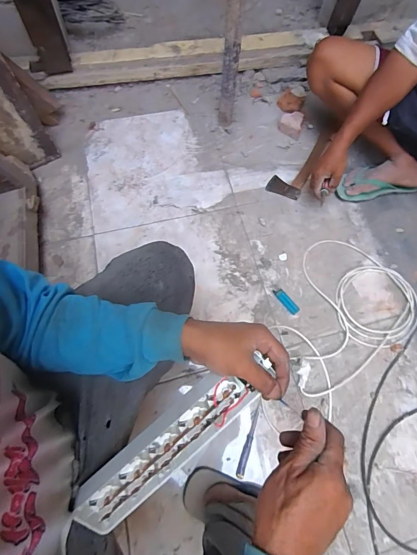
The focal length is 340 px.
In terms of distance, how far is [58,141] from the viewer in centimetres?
97.2

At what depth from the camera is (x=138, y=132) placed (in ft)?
3.31

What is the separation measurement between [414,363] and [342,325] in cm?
18.1

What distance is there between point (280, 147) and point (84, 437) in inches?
35.16

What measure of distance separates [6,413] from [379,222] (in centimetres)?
93.0

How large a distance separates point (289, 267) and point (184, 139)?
50.6 centimetres

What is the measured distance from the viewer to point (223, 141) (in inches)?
39.27

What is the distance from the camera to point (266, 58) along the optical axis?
106.3 cm

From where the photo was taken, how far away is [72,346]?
0.42 meters

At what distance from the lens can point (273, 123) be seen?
3.327 feet

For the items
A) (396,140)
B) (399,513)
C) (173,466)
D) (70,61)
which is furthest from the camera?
(70,61)

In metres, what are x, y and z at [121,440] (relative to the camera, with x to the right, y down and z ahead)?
(-0.112, 0.206, 0.483)

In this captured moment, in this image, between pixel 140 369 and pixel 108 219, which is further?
pixel 108 219

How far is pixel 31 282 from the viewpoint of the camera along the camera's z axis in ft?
1.44

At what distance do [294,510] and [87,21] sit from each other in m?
1.43

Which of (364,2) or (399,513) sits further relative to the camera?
(364,2)

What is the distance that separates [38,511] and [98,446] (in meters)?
0.12

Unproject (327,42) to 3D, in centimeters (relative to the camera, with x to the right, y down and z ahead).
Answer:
(30.1, -59.4, 75.6)

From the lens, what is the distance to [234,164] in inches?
38.37

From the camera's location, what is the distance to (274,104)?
1035 millimetres

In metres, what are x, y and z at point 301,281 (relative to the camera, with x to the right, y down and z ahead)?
(0.240, 0.004, 0.866)

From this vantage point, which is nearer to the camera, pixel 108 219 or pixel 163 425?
pixel 163 425

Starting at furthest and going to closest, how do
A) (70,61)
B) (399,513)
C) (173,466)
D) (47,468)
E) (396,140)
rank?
(70,61) → (396,140) → (399,513) → (173,466) → (47,468)
